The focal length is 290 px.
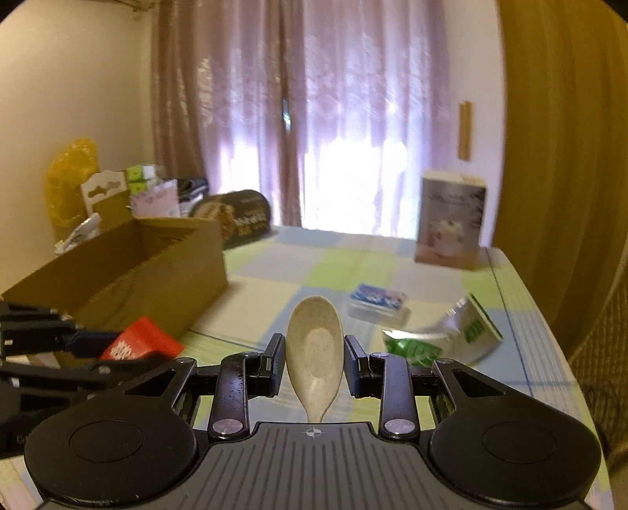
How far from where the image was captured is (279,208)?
1.639 m

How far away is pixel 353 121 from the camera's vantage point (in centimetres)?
135.5

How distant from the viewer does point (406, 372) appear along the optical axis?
83 millimetres

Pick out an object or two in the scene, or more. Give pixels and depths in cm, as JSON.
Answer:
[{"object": "small blue-topped plastic box", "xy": [375, 304], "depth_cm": 40.9}, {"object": "tall white carton", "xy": [451, 222], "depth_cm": 51.9}, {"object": "green foil pouch", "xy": [443, 337], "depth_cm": 30.7}, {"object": "beige speckled spoon", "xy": [314, 352], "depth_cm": 13.4}, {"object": "dark round tin", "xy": [240, 217], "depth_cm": 66.4}, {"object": "red packet", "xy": [137, 345], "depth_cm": 15.6}]

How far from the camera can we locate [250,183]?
63.73 inches

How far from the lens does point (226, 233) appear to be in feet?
2.131

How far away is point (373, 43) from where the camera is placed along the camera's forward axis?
3.685ft

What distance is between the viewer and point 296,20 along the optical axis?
43.99 inches

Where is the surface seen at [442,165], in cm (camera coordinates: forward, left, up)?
(130.5, -64.7, 53.3)

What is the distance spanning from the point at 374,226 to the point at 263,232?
1001 mm

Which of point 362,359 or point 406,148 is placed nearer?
point 362,359

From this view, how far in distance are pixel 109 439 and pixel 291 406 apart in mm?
272

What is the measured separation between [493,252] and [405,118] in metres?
0.957

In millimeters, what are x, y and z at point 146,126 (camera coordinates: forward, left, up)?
(1662, 1195, 1042)

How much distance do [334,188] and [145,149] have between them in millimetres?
1429

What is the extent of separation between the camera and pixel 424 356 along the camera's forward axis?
0.977ft

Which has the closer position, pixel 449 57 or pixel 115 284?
pixel 115 284

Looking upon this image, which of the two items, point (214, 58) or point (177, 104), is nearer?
point (214, 58)
